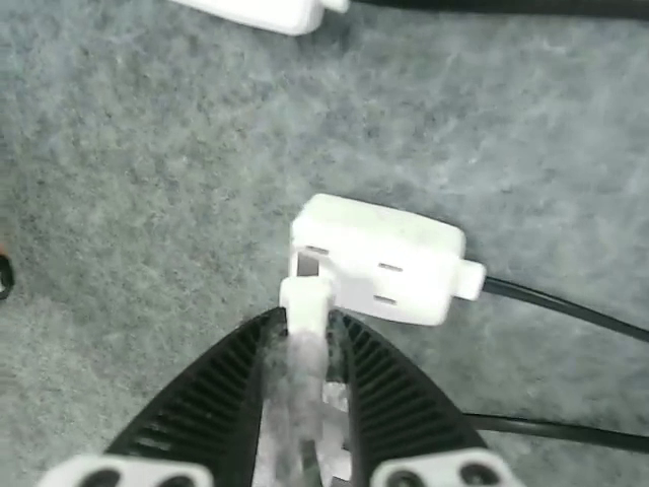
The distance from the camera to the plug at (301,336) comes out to 0.118 m.
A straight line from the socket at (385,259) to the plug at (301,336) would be 0.037 m long.
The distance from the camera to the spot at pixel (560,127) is 0.128 m.
